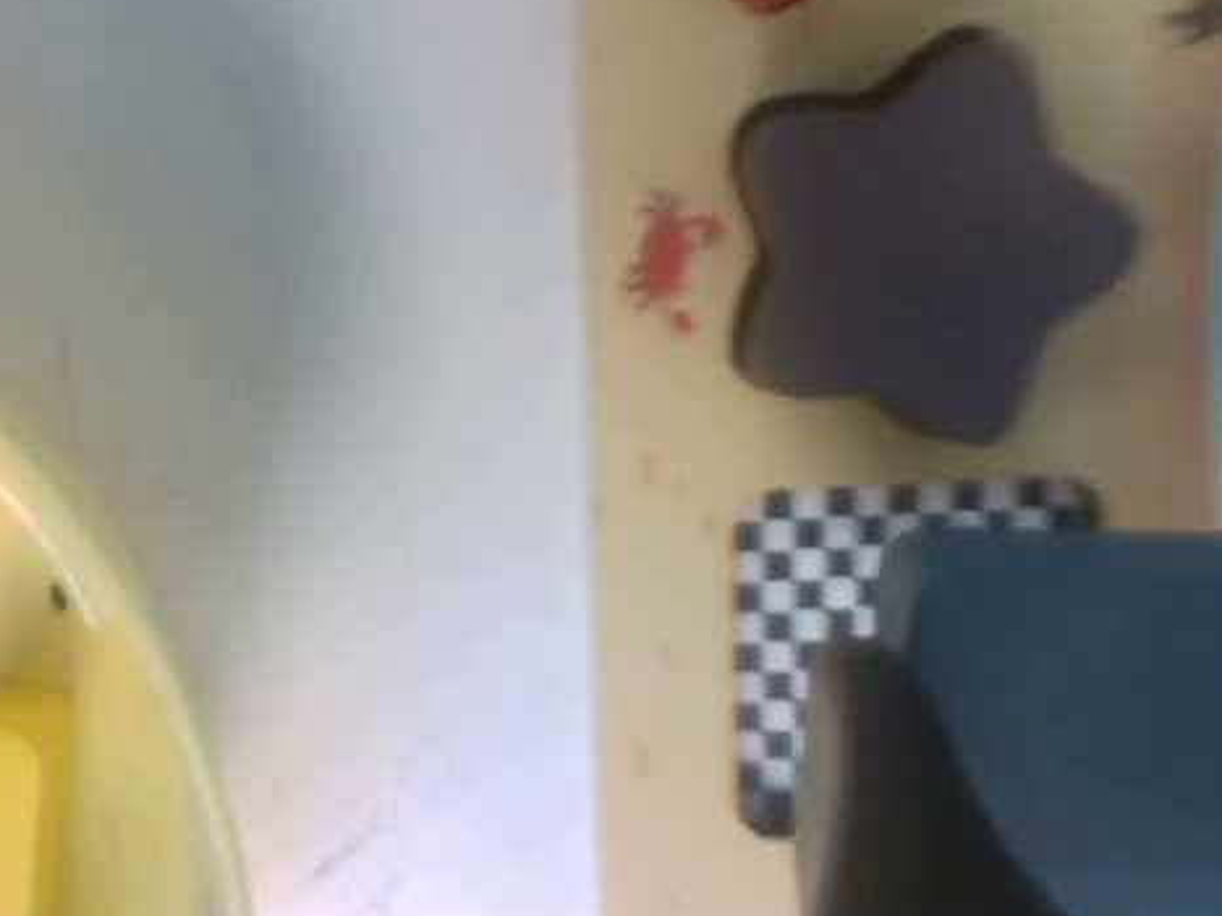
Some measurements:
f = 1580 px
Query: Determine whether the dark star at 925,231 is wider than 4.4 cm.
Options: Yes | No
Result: No
